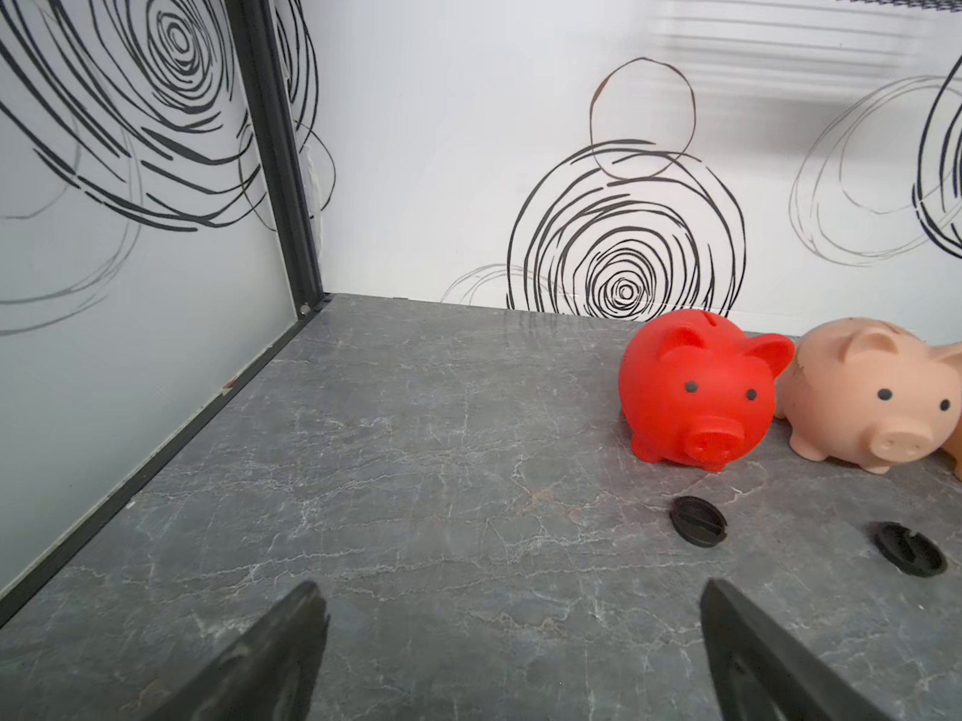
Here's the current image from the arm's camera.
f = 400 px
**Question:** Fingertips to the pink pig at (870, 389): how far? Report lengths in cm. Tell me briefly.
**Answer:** About 31.1 cm straight-line.

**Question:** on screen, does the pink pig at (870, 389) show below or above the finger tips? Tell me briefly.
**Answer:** The pink pig at (870, 389) appears above the finger tips in the picture.

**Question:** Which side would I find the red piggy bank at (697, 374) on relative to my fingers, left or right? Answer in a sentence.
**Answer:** It's right for the red piggy bank at (697, 374).

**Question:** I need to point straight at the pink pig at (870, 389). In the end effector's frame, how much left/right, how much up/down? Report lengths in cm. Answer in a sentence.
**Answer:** Move the gripper 24.9 cm right and 5.2 cm down.

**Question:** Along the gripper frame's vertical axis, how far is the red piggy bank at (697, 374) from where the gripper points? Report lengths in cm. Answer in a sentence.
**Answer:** Go 3.5 cm down.

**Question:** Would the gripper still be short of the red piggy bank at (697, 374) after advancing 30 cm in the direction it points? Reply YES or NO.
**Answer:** NO

